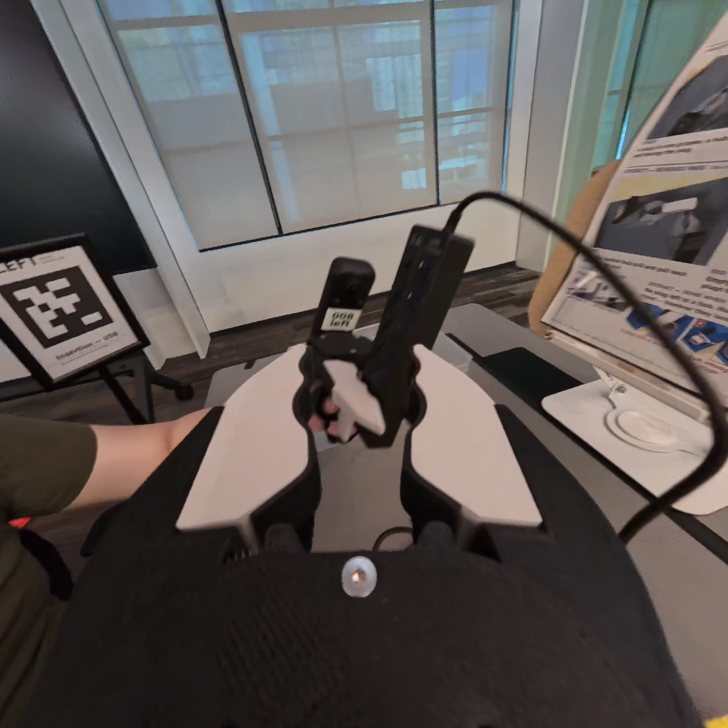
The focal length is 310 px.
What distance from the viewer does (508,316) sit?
2411 millimetres

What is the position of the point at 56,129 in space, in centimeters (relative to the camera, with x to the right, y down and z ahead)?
(-101.7, -77.4, 101.0)

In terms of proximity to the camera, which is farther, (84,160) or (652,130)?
(84,160)

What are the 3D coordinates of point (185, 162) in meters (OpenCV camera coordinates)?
(-1.360, -1.537, 2.333)

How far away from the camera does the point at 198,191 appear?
2.427 m

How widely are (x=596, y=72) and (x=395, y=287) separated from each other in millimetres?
3752

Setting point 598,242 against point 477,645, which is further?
point 598,242

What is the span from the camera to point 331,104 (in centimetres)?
242.3

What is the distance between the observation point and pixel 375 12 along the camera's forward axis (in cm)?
225.0

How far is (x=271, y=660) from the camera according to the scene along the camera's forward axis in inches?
1.64

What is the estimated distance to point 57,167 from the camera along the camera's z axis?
1.052 meters

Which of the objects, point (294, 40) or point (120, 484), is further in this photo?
point (294, 40)

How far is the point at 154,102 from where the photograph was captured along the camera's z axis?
214.0cm

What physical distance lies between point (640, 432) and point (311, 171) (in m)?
2.883

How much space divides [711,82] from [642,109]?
4.487 meters

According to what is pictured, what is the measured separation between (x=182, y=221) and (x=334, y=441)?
2.816 m

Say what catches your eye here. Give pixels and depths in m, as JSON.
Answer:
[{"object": "hub", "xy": [417, 307], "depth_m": 0.205}, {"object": "instruction sheet", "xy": [650, 256], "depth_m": 0.338}]

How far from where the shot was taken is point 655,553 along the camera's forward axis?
12.32 inches
